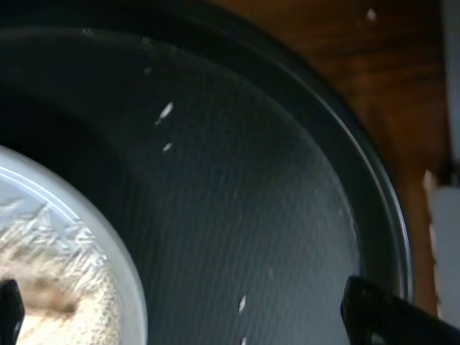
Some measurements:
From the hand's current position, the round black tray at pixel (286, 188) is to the right.
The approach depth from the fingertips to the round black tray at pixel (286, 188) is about 8.3 centimetres.
